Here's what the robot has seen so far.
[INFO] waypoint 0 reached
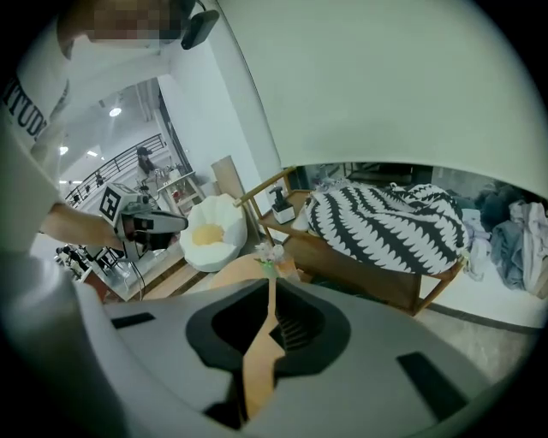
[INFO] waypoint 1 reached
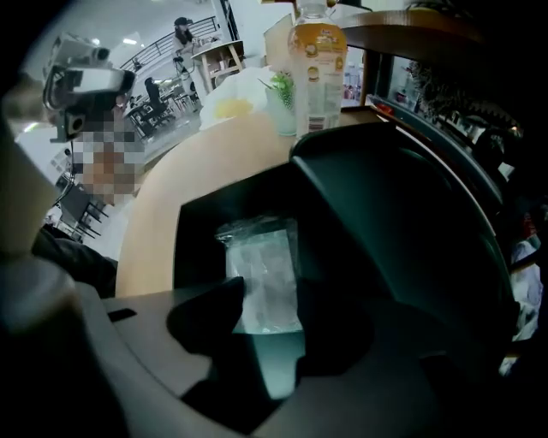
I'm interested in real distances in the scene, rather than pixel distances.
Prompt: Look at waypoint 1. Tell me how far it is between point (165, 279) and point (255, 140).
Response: 32.3cm

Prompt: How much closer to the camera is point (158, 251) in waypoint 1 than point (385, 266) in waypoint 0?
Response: 3.3cm

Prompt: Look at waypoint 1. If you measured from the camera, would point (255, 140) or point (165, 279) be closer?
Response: point (165, 279)

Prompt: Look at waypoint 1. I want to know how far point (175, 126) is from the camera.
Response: 145.5cm

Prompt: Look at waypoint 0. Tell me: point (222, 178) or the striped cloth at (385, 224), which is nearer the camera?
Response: the striped cloth at (385, 224)

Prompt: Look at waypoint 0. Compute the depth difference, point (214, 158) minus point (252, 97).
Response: 65.2cm

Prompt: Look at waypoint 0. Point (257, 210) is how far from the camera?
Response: 59.0cm

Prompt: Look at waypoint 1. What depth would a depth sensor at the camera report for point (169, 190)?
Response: 24.4cm

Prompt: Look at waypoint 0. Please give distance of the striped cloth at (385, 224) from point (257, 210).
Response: 48.4cm

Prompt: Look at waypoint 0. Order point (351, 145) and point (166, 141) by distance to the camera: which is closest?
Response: point (351, 145)

